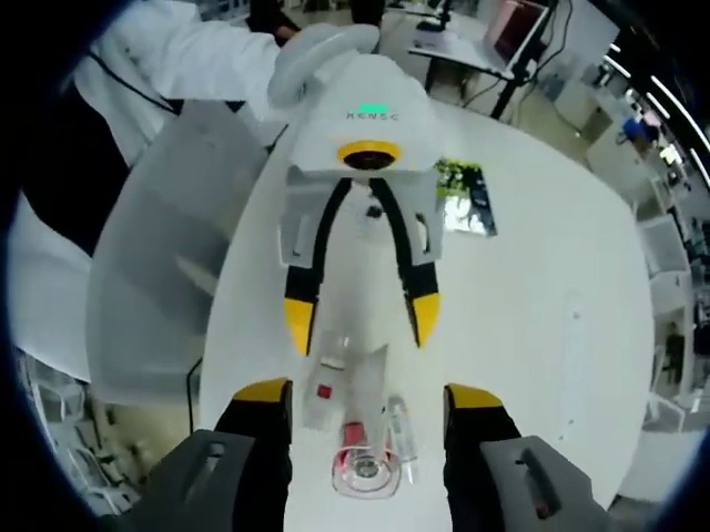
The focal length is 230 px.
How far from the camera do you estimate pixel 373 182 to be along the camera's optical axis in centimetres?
14.1

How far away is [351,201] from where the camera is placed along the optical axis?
0.338 meters

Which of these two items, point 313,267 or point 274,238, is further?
point 274,238

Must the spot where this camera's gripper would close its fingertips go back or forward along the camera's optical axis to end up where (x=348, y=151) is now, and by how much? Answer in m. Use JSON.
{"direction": "back", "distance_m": 0.041}

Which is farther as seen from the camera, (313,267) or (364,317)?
(364,317)

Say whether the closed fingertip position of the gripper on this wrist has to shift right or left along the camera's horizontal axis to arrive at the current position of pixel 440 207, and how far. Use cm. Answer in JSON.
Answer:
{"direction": "right", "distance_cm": 3.7}

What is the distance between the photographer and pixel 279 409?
7.7cm

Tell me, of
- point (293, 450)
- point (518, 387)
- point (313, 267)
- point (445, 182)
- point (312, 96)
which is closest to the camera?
point (312, 96)

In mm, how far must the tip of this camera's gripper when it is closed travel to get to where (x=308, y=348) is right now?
70

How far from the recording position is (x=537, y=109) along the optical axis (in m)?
1.776

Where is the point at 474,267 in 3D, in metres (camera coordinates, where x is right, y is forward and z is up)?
(0.154, 0.318, 0.013)

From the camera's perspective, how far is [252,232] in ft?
1.036

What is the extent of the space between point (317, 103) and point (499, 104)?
0.828 metres

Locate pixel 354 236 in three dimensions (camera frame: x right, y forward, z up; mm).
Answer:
(-20, 321, 55)

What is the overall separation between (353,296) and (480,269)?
0.620ft

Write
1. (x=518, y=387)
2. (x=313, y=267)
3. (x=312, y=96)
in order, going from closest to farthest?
(x=312, y=96), (x=313, y=267), (x=518, y=387)

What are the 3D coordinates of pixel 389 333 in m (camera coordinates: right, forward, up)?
(0.026, 0.287, -0.071)

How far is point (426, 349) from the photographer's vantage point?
283mm

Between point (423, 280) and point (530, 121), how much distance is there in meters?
2.785

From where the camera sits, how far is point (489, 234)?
33.3 centimetres

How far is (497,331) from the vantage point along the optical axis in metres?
0.293

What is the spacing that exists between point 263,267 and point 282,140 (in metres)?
0.262

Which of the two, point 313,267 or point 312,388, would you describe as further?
point 312,388

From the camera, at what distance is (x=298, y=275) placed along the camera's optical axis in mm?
151

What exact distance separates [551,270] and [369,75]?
1.387 ft

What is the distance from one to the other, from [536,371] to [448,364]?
0.163 meters

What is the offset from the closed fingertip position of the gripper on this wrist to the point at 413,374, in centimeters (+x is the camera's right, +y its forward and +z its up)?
(4.4, 14.5, -6.7)
